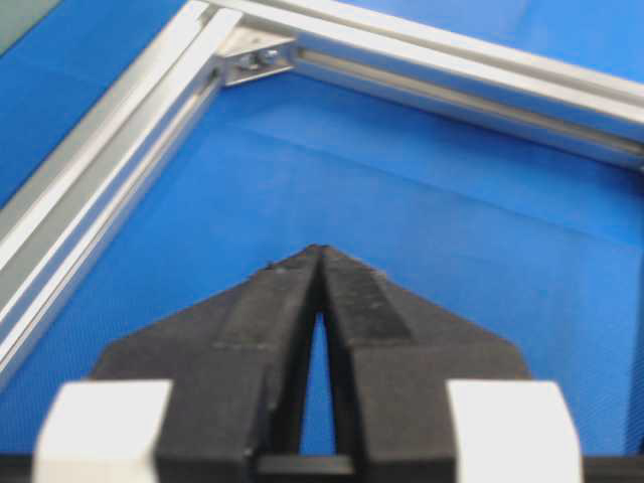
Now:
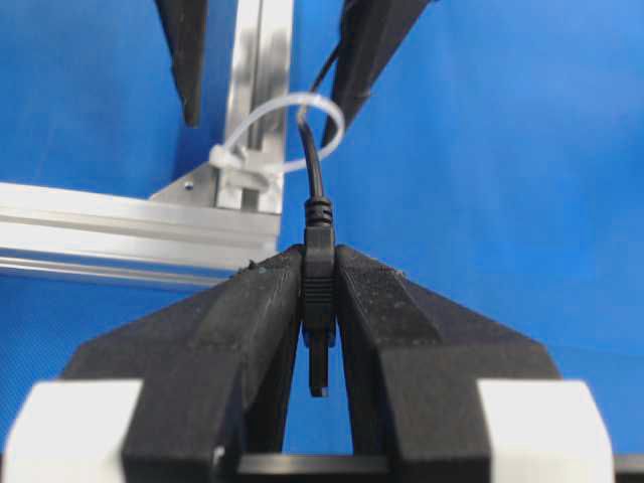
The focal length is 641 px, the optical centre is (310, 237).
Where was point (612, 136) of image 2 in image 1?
out of view
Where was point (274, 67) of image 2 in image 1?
out of view
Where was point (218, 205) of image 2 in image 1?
out of view
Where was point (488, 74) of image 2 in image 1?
out of view
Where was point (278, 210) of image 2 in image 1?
out of view
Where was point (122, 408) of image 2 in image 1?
on the gripper
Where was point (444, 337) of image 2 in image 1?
on the gripper
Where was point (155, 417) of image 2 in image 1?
on the gripper
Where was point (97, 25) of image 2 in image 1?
out of view
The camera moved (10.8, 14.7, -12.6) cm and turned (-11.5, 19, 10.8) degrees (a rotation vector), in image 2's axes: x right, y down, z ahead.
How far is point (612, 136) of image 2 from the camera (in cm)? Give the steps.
In image 1: out of view, so can't triangulate
Depth by eye ≈ 39.1 cm
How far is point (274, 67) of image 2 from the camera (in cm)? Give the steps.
In image 1: out of view, so can't triangulate
Depth by eye ≈ 32.2 cm
